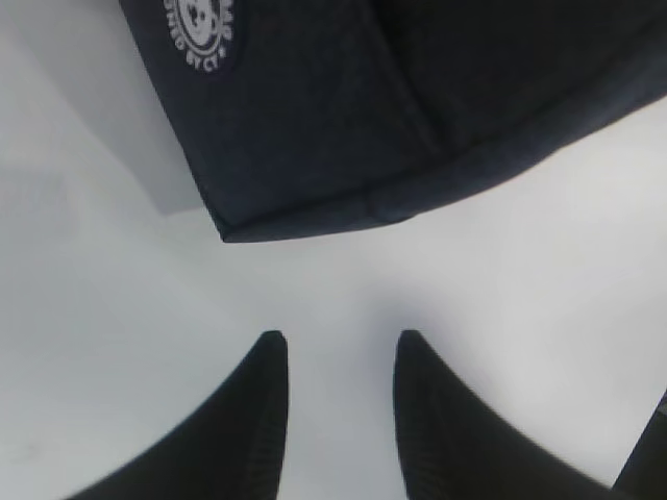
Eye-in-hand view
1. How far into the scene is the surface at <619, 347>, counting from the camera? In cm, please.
29.8 cm.
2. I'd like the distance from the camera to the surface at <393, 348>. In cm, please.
25.8 cm.
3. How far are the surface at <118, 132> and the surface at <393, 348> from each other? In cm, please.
16.3 cm.
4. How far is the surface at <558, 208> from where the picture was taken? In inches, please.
11.3 in.
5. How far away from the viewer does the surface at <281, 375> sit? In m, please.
0.105 m.
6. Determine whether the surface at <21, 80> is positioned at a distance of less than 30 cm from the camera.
Yes.
